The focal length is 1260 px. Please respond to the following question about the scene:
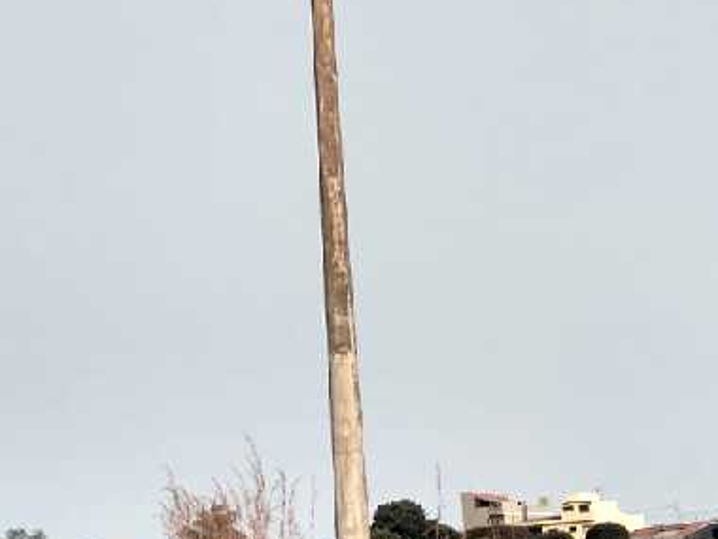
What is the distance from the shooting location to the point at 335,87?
13.5 meters

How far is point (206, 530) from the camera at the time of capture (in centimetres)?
1050

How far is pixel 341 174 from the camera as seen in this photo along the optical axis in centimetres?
1313

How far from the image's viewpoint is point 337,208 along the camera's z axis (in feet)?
42.6

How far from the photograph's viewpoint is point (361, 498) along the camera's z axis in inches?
468

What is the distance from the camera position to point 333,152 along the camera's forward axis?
13219 mm

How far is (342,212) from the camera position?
42.6 feet
